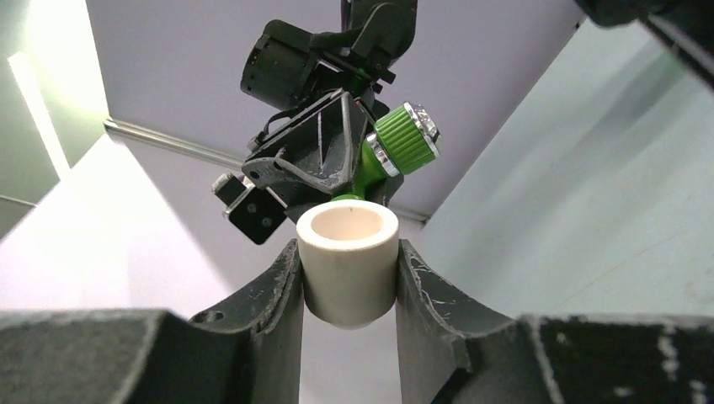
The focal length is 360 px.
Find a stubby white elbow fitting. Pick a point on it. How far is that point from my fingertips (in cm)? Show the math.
Where the fingertips would meet: pixel (353, 246), depth ≈ 14.9 cm
Stubby white elbow fitting: pixel (348, 229), depth ≈ 12.9 cm
Forward = object depth − fingertip depth = 12.9 − 14.9 = -2.0 cm
Right of the fingertips ≈ -0.2 cm
Down from the fingertips ≈ -0.8 cm
Straight-line distance = √(forward² + right² + down²) = √((-2.0)² + (-0.2)² + (-0.8)²) = 2.2 cm
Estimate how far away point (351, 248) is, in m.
0.10
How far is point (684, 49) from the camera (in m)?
0.41
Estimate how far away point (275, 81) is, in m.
0.31
